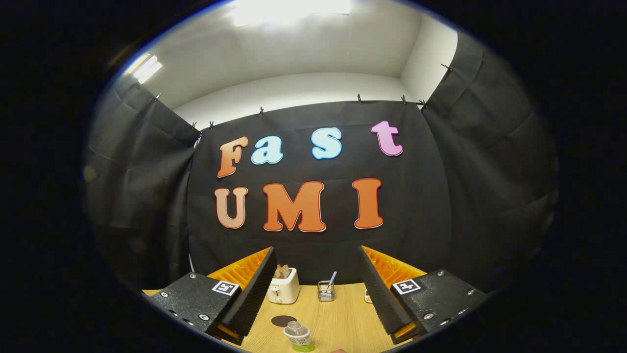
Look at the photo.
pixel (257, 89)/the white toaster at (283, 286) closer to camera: white toaster at (283, 286)
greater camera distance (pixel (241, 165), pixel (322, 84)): pixel (322, 84)
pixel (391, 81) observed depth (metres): 1.7
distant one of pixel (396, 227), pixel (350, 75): pixel (350, 75)
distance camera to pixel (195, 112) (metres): 1.8
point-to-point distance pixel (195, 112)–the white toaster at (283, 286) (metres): 2.9
